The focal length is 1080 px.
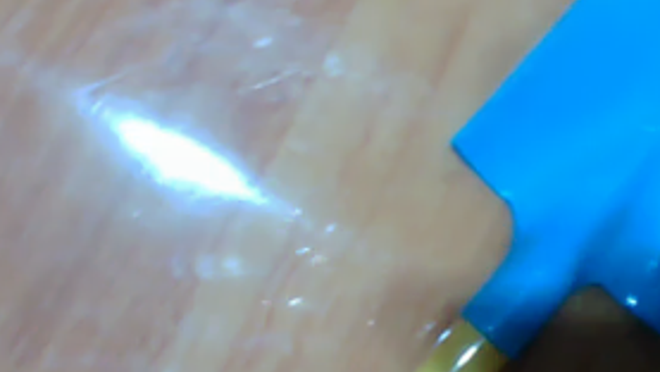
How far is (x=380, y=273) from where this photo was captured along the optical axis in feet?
1.125

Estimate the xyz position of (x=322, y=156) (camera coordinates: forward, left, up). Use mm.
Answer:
(344, 2, 9)

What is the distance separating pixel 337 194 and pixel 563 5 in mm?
93

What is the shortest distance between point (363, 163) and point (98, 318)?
0.097 m

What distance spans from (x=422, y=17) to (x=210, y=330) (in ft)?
0.393

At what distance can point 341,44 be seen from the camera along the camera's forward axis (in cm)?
34.5

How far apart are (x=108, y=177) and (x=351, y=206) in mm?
77

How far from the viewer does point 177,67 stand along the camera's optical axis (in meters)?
0.344

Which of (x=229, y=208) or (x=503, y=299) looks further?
(x=229, y=208)

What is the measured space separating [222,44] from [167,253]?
0.225 ft

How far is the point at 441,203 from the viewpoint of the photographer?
0.344 metres

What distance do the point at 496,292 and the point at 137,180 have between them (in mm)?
118

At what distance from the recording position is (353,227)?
0.343m

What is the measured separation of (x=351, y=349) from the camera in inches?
13.45

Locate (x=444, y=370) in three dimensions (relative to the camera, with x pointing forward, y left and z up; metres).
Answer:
(0.317, -0.034, -0.055)

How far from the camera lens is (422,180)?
1.130ft

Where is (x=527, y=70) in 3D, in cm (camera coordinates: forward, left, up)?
(33.1, -6.0, 3.5)

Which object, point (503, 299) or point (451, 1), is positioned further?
point (451, 1)

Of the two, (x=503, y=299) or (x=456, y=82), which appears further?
(x=456, y=82)

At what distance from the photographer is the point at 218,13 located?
345 mm

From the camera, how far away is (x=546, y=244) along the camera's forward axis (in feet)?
1.066
